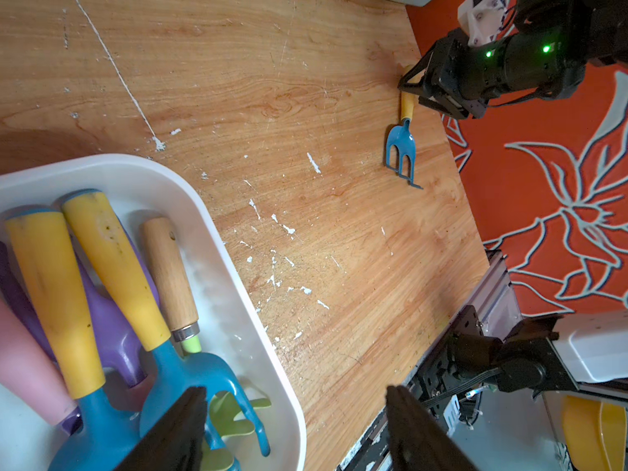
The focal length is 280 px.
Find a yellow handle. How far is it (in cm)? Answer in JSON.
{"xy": [38, 230], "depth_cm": 15.1}
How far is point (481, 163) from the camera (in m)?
0.61
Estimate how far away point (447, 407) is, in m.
0.42
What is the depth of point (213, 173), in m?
0.27
